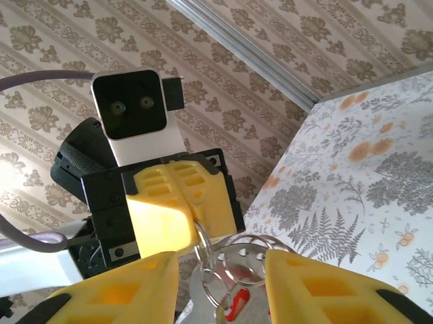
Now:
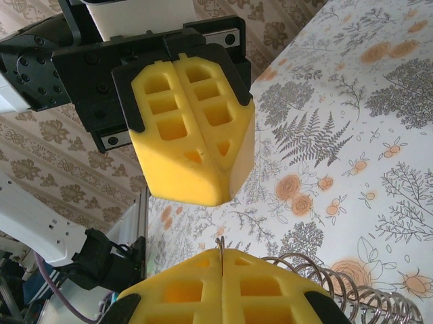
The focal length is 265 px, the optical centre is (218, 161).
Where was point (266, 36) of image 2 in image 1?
[263, 149]
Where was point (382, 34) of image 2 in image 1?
[360, 136]
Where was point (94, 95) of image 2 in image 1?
moved
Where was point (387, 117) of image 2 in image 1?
[390, 207]
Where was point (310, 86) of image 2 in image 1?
[312, 187]
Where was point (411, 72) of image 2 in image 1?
[395, 164]
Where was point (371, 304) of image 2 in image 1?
out of view
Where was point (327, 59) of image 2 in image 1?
[320, 162]
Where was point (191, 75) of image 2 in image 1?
moved
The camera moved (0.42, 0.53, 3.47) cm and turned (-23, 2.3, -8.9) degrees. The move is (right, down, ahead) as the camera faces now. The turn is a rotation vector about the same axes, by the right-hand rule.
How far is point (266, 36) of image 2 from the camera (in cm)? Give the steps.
Same point in image 1: (263, 149)
Lens distortion: small
Corrected for the turn = (263, 149) rotated by (23, -2.3, 8.9) degrees = (266, 42)
Parallax in y = 42 − 36 = 6 px, too small to triangulate
Depth ≈ 68.3 cm
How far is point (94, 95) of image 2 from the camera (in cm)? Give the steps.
Same point in image 1: it moved, so can't triangulate
Depth ≈ 13.4 cm
